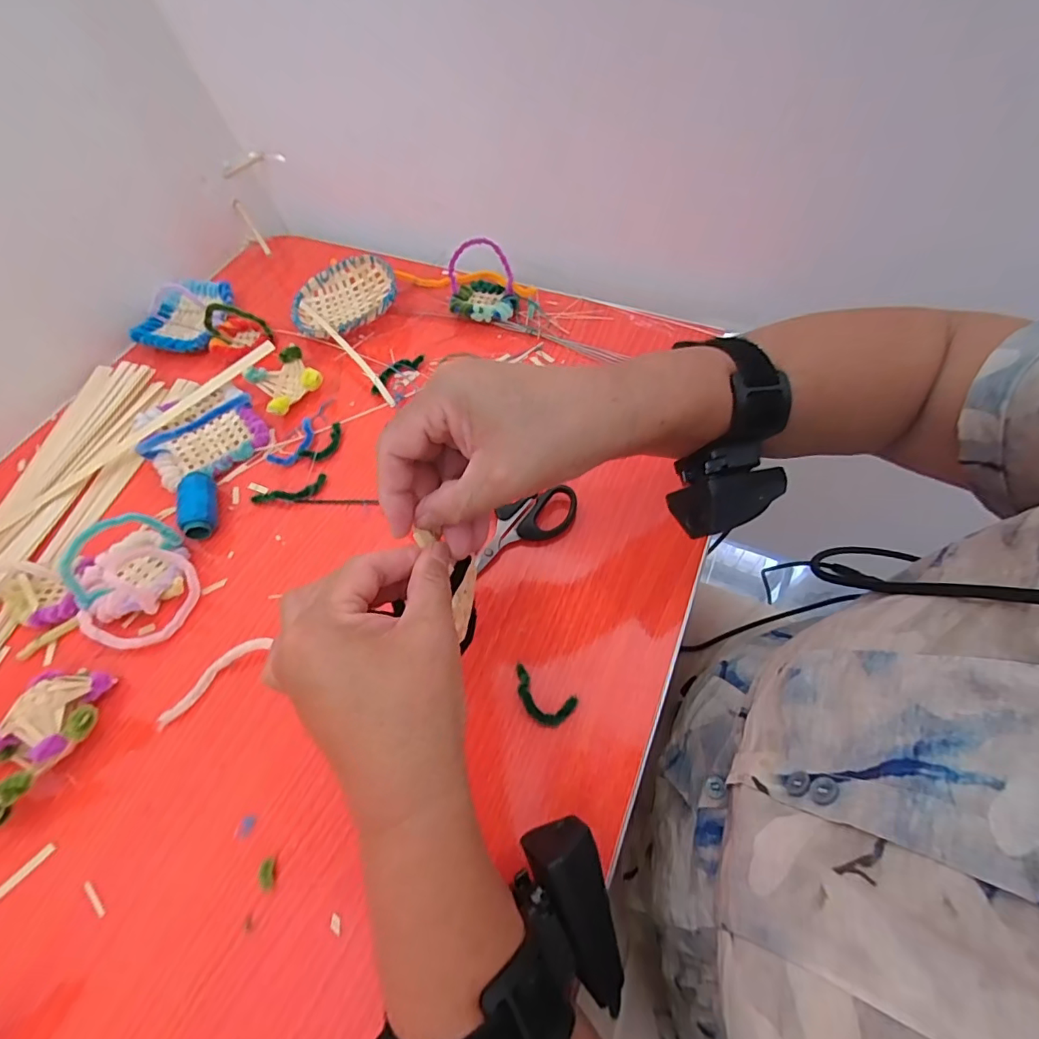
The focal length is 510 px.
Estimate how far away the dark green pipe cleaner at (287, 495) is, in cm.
41.4
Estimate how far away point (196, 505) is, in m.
0.39
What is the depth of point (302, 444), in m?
0.43
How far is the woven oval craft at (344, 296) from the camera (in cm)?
52.2
